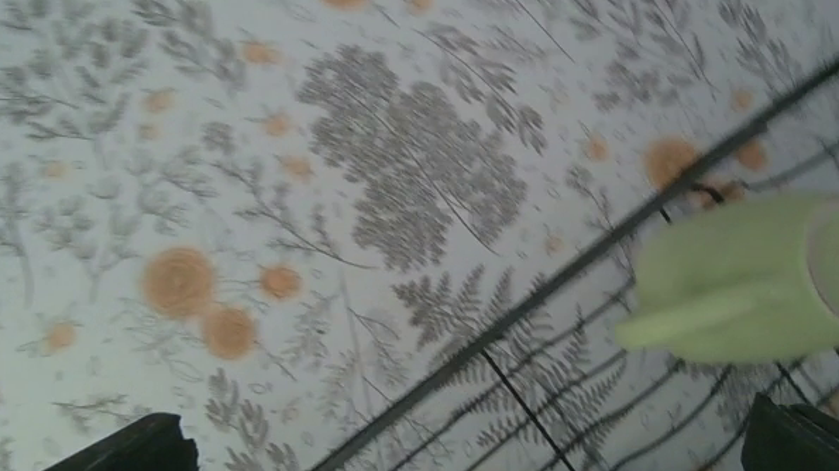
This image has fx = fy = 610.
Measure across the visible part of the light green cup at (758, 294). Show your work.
Physical size ≈ 7.2 cm
Edges: (742, 202), (770, 359)
Size in the image = √((770 - 742)² + (359 - 202)²) = 159 px
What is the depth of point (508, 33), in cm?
38.6
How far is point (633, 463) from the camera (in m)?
0.355
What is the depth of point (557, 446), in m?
0.352
